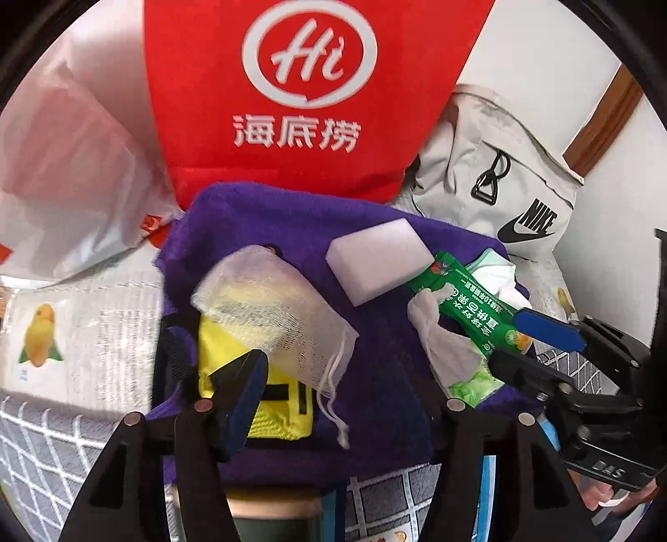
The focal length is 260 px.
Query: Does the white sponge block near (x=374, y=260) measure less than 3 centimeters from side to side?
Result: no
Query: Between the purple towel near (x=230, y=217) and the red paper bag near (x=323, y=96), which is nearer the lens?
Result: the red paper bag
